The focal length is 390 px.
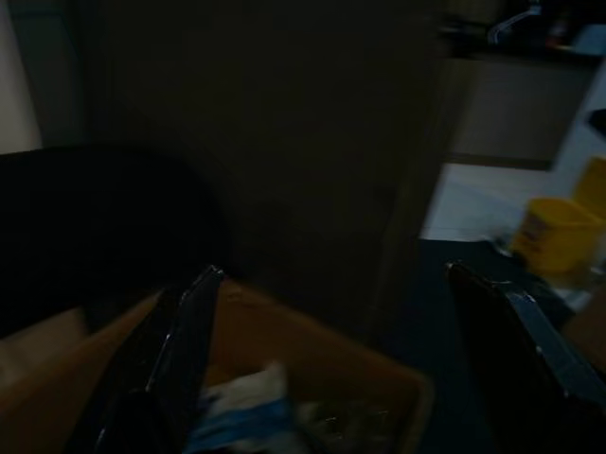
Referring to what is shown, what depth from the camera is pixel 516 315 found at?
0.080 m

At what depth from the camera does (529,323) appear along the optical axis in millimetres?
78

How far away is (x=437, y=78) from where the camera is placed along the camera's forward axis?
19.97 inches

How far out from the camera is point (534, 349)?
2.89 inches

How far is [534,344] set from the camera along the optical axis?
74mm
